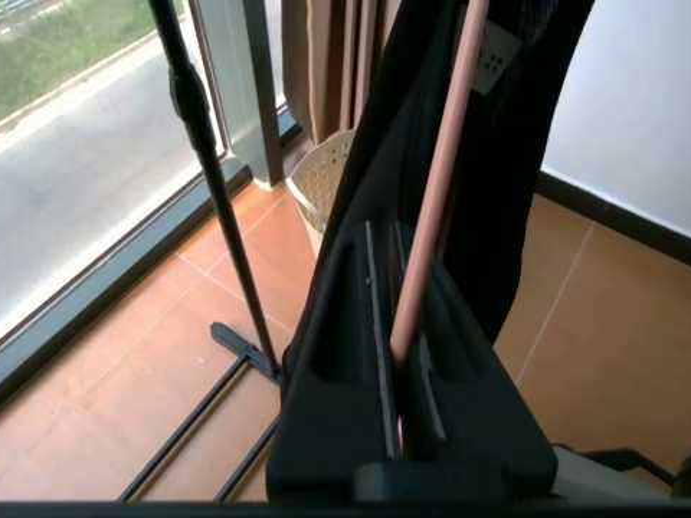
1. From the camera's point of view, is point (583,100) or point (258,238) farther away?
I think point (258,238).
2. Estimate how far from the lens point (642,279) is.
Maybe 4.2 ft.
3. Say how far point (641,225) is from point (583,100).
I get 1.3 ft.
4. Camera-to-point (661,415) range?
3.5 ft.
